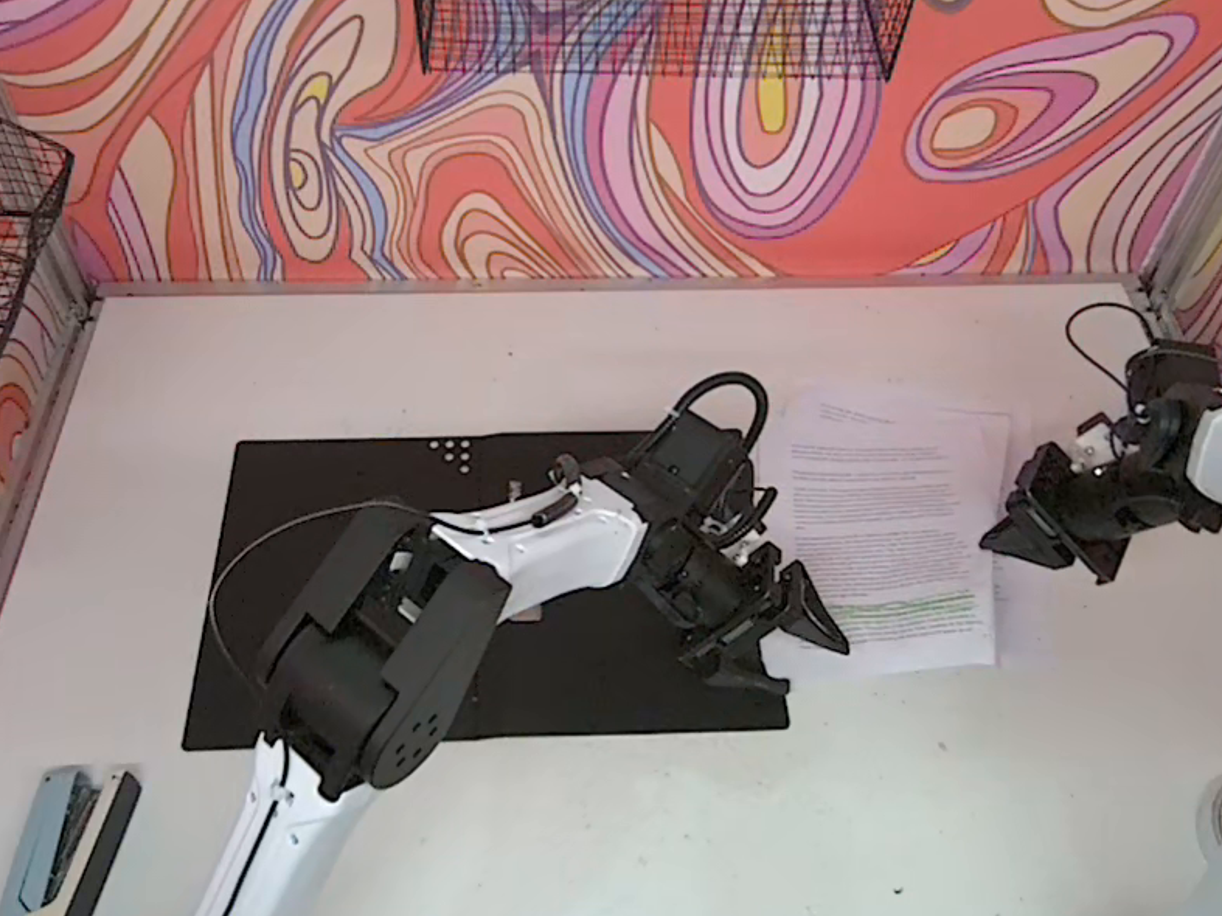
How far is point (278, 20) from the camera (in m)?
1.044
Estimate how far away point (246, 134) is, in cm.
113.3
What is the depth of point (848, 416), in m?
1.127
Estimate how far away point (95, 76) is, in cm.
107.5
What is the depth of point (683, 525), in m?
0.812
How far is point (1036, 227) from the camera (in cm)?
124.2
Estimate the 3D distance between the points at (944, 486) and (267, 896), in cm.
69.1
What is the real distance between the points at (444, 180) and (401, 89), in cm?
10.9
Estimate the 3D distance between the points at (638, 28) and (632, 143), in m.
0.126
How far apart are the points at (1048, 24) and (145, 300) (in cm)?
96.6
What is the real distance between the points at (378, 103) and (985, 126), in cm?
60.7
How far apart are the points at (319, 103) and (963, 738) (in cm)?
81.8
